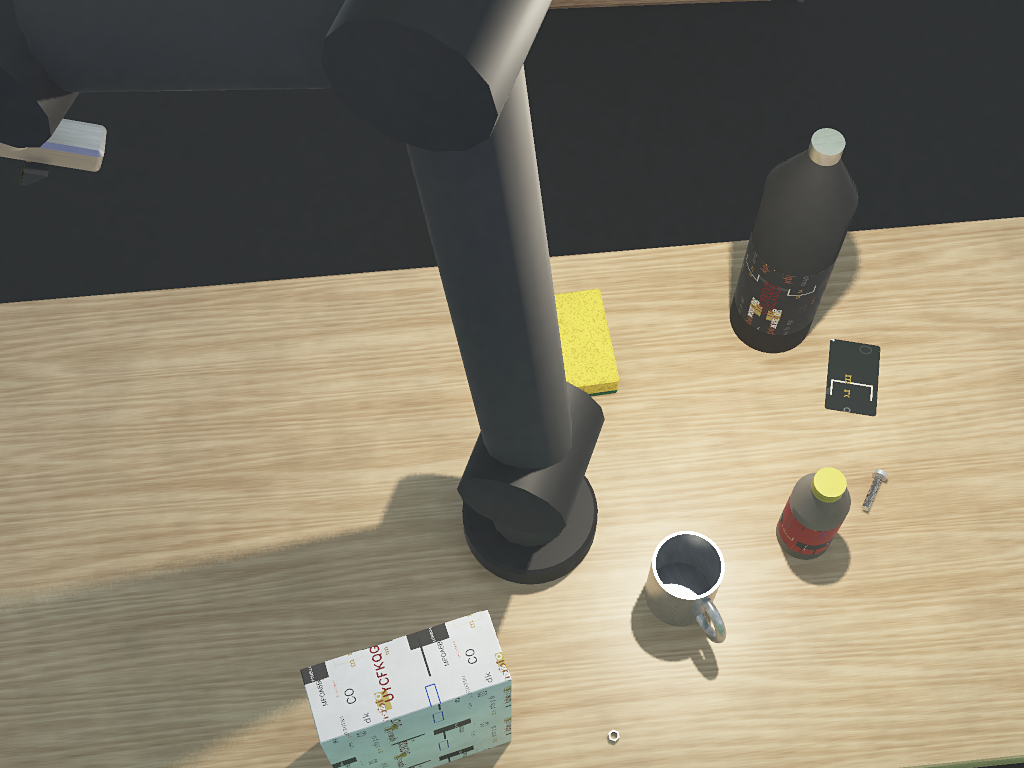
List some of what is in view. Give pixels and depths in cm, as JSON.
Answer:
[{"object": "sponge", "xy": [586, 342], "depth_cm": 144.6}, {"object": "bottle", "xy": [813, 514], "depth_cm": 128.0}]

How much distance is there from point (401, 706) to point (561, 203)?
149.4 cm

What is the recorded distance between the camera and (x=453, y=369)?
146.4 cm

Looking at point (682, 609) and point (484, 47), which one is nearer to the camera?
point (484, 47)

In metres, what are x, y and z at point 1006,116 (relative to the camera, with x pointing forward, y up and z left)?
(2.540, 0.496, -0.917)

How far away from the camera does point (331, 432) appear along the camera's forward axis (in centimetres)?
143.0

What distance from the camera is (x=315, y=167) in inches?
97.86

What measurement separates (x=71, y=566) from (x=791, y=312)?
76.7cm

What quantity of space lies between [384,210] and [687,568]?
1.26 metres

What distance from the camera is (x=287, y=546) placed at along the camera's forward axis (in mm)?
1371

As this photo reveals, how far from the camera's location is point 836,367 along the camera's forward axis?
1.46m

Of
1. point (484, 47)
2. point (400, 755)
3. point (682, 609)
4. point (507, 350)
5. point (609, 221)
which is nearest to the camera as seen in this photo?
point (484, 47)

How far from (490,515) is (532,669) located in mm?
173

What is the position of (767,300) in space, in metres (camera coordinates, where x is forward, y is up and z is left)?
(1.387, 0.085, -0.259)

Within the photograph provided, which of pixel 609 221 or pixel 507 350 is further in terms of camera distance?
pixel 609 221

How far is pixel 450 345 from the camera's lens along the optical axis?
147.8 cm

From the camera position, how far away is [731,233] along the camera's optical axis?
2420 millimetres

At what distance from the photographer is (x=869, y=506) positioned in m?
1.38
